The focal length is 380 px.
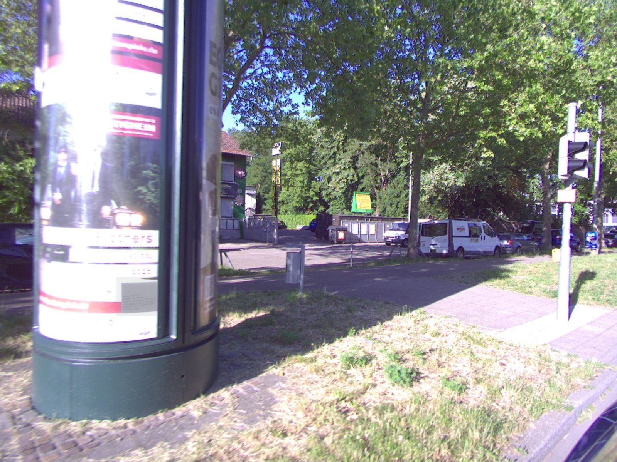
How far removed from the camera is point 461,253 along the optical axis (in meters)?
17.4

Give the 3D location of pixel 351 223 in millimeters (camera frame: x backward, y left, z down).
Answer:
(-32291, -3661, -579)

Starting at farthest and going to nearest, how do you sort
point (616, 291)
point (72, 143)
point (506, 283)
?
point (506, 283)
point (616, 291)
point (72, 143)

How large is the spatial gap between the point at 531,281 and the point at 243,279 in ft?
23.7

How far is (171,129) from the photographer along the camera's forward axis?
2.91 meters

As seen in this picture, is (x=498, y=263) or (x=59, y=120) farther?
(x=498, y=263)

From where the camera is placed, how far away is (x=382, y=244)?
99.2ft

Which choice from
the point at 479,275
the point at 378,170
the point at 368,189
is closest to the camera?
the point at 479,275

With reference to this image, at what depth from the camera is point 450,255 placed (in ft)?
57.3

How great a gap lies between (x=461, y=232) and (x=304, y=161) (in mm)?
33926

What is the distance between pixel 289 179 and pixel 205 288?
1937 inches

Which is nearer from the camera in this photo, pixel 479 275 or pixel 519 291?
pixel 519 291

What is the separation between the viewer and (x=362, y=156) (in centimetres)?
3989

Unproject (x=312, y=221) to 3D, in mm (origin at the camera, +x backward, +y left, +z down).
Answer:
(-43258, -409, -994)

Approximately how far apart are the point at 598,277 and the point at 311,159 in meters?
45.2

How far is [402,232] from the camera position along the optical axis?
2980cm

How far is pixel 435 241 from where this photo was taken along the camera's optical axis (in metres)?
18.0

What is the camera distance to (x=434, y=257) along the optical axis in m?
16.7

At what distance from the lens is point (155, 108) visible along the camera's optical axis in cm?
286

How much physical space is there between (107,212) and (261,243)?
2459 centimetres

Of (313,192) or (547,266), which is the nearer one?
(547,266)

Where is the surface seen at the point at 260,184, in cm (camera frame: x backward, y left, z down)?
(-6536, 814, -770)

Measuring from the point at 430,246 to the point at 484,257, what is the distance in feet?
7.93
